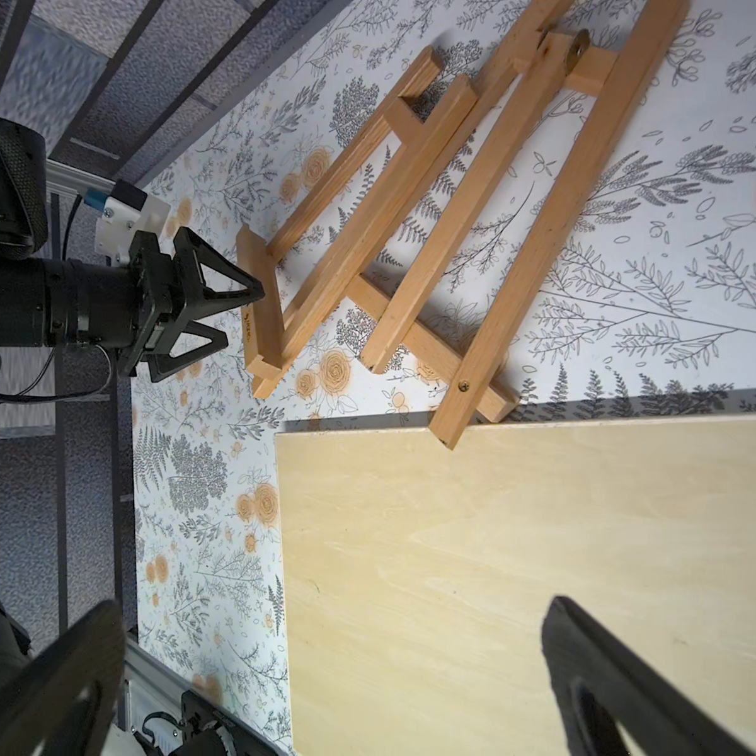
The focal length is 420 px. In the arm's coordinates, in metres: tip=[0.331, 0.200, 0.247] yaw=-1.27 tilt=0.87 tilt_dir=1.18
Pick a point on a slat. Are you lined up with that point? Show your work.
Slat: pixel (540, 85)
Going straight down, the gripper lands at: (582, 482)
Error right in the image ~ -0.012 m
Error up in the image ~ 0.229 m
Image right, in the arm's axes = (cos(yaw), sin(yaw)) = (cos(-1.27), sin(-1.27)) = (0.296, -0.955)
Image up, in the arm's axes = (-sin(yaw), cos(yaw)) = (0.955, 0.296)
Move = error right * image right + error up * image up = -0.012 * (0.296, -0.955) + 0.229 * (0.955, 0.296) = (0.215, 0.079) m
Target = tip + move = (0.331, 0.200) + (0.215, 0.079) = (0.546, 0.279) m
Distance to move = sqrt(0.215**2 + 0.079**2) = 0.229 m
Lined up (within 0.02 m)? 0.229 >= 0.02, so no
